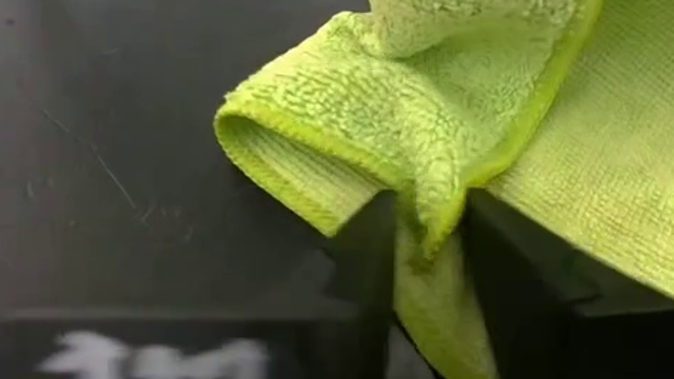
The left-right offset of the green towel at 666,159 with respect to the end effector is 55 millimetres right.
